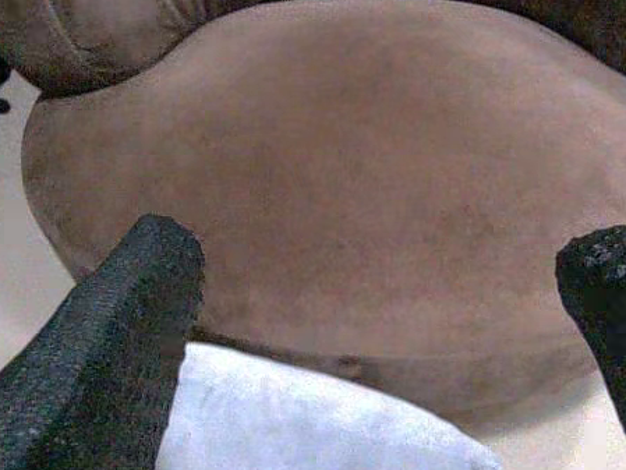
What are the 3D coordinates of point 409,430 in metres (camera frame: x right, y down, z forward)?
(0.066, 0.133, 0.388)

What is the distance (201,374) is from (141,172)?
0.704 feet

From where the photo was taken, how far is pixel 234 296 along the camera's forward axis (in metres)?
0.471

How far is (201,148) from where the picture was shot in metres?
0.546

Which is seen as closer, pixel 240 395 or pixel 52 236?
pixel 240 395

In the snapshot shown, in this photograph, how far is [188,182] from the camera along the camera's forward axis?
523 mm

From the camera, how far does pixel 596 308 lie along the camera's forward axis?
0.093 metres

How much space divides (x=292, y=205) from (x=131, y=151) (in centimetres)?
18.0

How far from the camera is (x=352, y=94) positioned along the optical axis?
58.9 cm

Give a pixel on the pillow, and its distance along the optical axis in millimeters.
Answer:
(310, 458), 387 millimeters

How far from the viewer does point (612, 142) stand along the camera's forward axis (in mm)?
564

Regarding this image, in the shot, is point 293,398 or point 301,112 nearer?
point 293,398

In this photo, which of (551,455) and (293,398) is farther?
(551,455)

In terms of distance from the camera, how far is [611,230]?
0.095m

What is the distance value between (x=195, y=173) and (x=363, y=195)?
0.156 meters

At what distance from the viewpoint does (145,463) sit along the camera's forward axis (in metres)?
0.079

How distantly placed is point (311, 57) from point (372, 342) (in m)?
0.342

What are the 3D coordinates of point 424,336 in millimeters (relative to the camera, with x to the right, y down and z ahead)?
(92, 84, 467)
